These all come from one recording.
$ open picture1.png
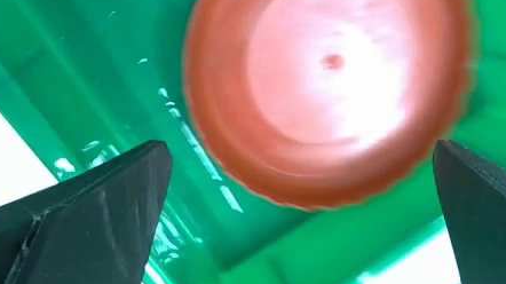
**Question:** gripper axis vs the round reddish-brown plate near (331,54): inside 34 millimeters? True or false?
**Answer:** False.

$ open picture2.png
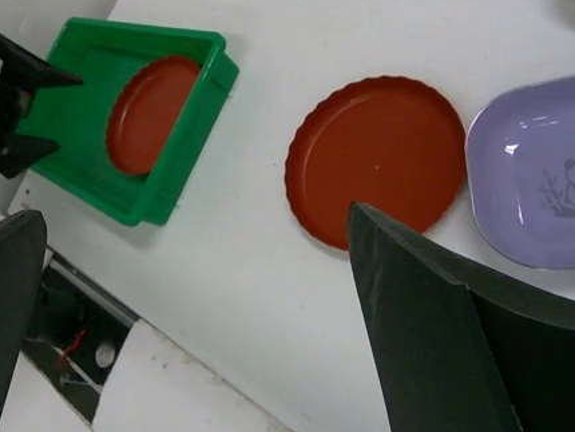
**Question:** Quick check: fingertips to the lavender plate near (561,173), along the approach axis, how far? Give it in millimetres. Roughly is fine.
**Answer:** Roughly 158 millimeters.

